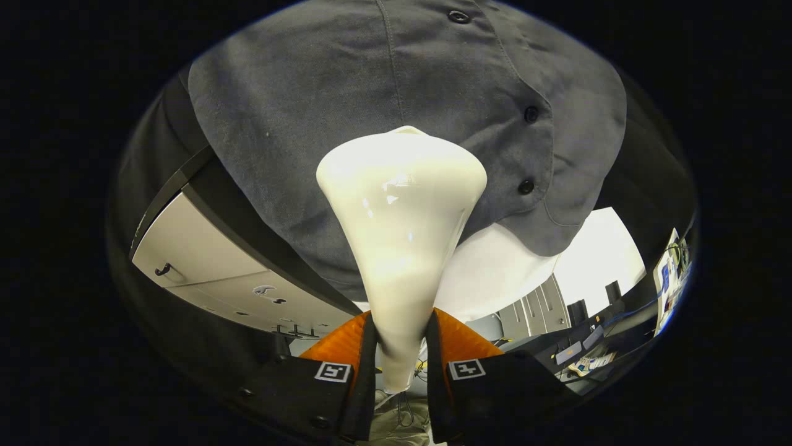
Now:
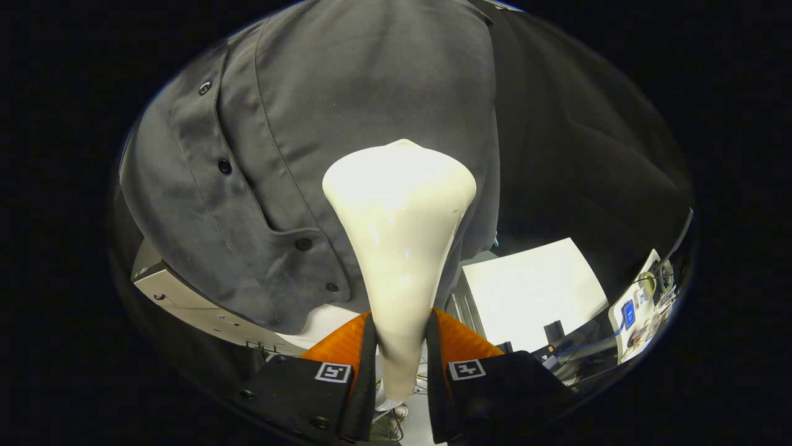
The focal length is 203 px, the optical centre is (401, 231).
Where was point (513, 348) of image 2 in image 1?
[586, 308]
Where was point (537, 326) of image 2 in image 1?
[601, 286]
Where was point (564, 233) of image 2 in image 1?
[607, 203]
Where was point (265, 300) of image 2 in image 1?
hidden
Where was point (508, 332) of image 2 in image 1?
[582, 291]
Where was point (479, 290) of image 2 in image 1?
hidden
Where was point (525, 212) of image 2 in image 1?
hidden
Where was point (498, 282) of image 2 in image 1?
hidden
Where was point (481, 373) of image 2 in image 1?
on the gripper
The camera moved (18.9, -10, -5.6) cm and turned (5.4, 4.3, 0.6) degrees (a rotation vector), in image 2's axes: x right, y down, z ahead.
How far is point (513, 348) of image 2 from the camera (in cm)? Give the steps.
Match in image 1: (586, 308)
Lens distortion: too large to triangulate
Depth by eye ~ 41.7 cm
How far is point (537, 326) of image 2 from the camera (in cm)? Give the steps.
Match in image 1: (601, 286)
Lens distortion: too large to triangulate
Depth by eye ~ 43.6 cm
